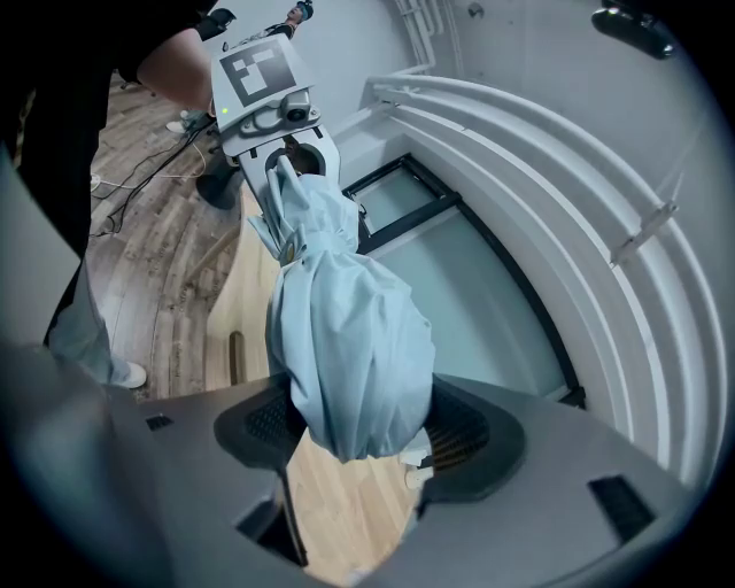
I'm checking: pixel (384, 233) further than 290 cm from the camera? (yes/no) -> No.
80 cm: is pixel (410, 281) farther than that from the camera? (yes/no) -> Yes.
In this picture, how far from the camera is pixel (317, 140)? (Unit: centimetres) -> About 14.5 cm.
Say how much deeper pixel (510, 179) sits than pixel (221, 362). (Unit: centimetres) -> About 58.1 cm.
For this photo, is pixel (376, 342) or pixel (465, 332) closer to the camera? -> Pixel (376, 342).
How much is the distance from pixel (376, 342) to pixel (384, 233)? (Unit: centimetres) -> About 145.2 cm.
